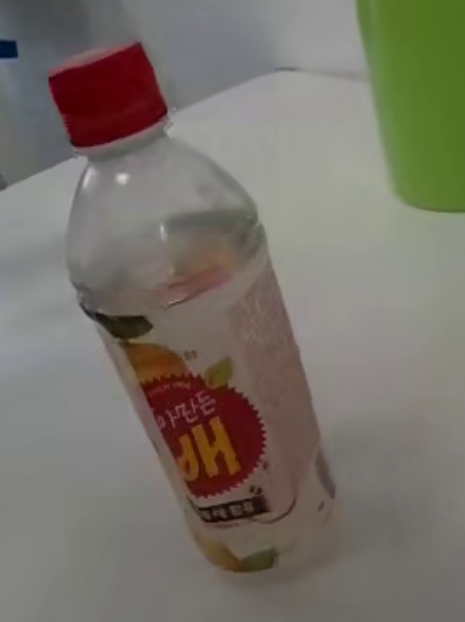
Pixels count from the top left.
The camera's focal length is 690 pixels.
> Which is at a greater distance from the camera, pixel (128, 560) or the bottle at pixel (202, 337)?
pixel (128, 560)
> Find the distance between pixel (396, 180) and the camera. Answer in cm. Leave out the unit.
52.8
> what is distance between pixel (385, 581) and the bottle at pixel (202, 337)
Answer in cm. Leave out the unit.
12.9
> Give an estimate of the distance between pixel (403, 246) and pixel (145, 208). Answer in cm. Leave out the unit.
30.9
